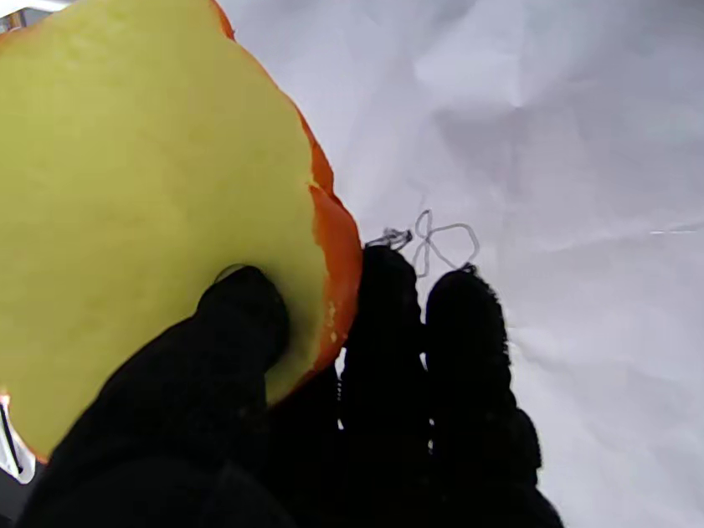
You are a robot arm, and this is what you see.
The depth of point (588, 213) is 0.622 m.
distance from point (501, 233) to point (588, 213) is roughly 0.103 m
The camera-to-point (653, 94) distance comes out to 0.602 m.
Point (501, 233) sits 0.672 m from the camera.
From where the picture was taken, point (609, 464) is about 0.585 m away.
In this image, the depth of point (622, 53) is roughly 0.620 m.
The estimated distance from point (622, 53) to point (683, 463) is 0.488 m.
